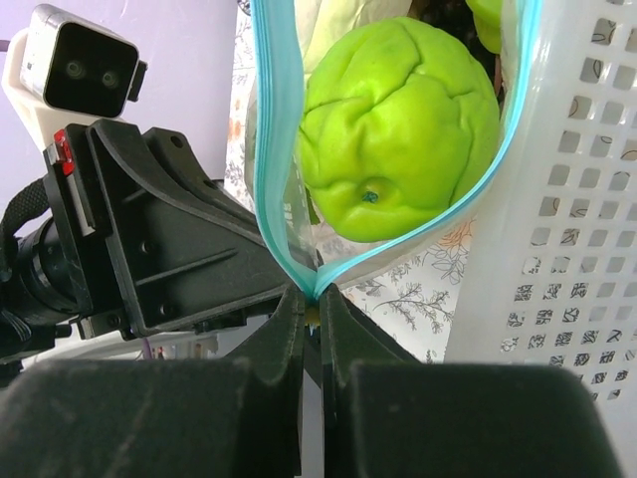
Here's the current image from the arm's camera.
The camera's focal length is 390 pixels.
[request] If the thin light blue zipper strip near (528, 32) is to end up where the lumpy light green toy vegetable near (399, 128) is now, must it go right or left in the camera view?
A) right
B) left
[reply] B
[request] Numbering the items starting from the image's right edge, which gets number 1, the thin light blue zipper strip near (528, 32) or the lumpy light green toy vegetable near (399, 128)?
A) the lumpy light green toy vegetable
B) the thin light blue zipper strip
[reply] B
